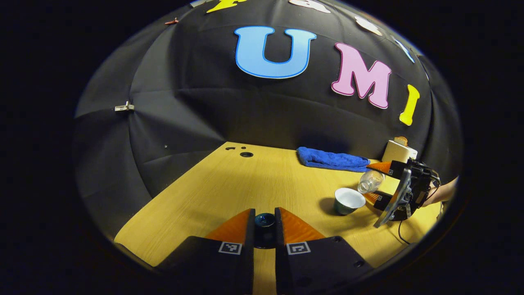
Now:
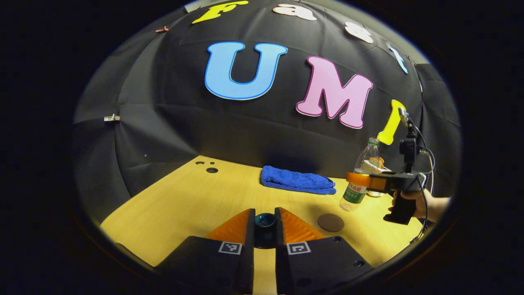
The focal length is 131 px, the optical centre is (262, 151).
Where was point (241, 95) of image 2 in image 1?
[277, 74]
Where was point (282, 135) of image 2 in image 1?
[319, 114]
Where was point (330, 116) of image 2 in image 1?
[361, 96]
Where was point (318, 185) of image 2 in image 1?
[355, 163]
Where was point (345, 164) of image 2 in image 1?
[374, 143]
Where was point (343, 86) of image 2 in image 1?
[368, 70]
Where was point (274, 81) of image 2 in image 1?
[309, 61]
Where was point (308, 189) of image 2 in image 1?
[347, 167]
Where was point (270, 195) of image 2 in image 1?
[315, 175]
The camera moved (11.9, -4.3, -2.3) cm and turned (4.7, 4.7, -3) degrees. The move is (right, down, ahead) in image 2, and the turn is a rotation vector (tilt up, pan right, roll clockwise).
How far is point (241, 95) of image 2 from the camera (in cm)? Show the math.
Same point in image 1: (277, 74)
Lens distortion: too large to triangulate
Depth ≈ 46.9 cm
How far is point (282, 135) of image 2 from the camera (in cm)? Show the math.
Same point in image 1: (319, 114)
Lens distortion: too large to triangulate
Depth ≈ 54.7 cm
